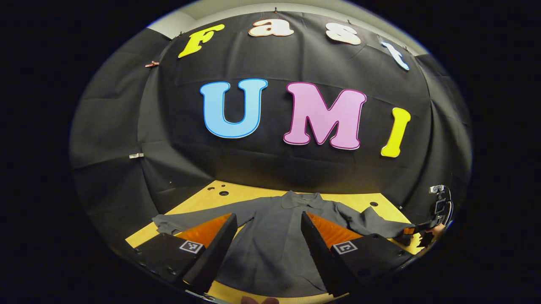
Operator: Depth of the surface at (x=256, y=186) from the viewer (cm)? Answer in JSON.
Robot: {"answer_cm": 77}
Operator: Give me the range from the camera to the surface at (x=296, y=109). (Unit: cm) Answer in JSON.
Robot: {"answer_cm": 54}
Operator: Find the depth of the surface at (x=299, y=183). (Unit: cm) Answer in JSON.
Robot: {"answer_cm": 71}
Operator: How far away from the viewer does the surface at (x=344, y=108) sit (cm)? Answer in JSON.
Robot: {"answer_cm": 50}
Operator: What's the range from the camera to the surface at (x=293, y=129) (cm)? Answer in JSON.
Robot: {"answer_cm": 58}
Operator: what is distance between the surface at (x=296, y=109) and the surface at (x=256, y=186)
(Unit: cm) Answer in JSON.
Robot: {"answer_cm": 52}
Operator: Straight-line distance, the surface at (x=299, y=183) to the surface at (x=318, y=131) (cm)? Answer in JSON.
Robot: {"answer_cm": 33}
